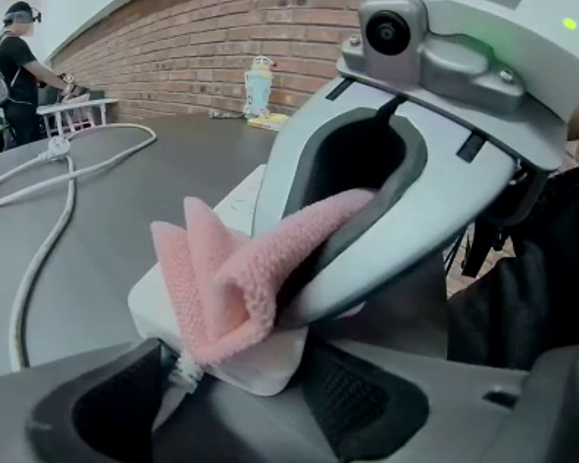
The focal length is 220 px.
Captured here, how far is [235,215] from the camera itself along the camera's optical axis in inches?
6.21

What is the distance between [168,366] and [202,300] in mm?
36

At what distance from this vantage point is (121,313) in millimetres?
99

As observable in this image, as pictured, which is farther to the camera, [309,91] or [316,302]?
[309,91]

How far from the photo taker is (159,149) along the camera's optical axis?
0.344 meters

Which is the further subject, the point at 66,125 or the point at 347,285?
the point at 66,125

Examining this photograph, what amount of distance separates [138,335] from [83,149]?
0.432 meters

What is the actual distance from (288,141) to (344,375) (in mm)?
110

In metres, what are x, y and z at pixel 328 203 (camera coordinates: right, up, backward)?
(0.018, 0.013, -0.104)

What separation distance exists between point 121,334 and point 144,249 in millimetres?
73

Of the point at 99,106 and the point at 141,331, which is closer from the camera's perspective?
the point at 141,331

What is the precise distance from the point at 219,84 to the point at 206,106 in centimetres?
13.8

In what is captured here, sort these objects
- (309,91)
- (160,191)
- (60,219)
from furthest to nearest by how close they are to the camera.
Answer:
(309,91) → (160,191) → (60,219)

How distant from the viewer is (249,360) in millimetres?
78

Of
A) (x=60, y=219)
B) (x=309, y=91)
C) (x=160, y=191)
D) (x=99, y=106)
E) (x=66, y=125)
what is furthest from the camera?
(x=99, y=106)

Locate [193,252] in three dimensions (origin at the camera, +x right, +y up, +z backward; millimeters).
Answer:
(-48, -11, -105)

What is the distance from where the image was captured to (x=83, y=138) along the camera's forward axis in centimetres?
34.7

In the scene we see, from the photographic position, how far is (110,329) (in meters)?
0.090

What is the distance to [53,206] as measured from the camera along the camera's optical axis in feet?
0.493

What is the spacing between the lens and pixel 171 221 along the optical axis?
0.181 meters

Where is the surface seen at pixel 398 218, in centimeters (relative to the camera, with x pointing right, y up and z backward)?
(4.5, 0.5, -9.2)

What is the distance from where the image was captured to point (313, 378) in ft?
0.218

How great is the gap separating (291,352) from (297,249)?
0.042 meters
